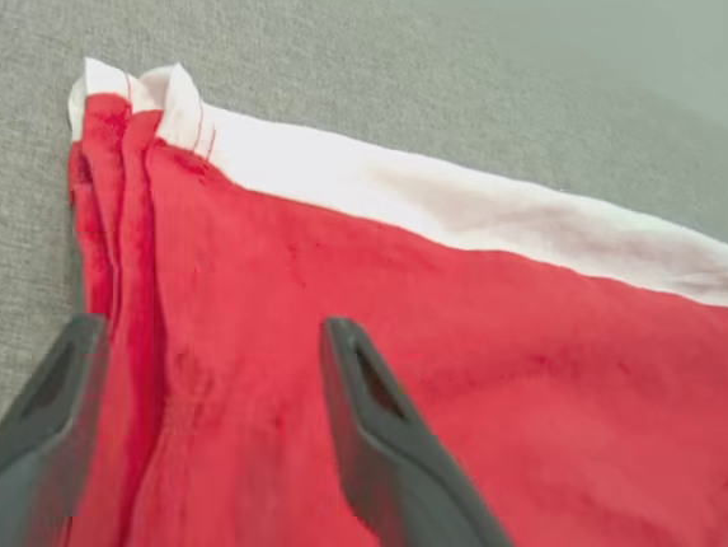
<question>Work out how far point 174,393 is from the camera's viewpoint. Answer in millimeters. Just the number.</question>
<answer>126</answer>
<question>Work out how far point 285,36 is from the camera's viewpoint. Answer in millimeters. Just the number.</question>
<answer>240</answer>
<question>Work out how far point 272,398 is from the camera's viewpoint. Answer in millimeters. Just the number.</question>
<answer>143</answer>
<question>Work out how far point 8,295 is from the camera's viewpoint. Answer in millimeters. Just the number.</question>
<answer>123</answer>
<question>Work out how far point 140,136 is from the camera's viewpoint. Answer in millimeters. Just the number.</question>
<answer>156</answer>
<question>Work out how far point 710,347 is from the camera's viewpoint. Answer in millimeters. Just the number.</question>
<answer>236</answer>
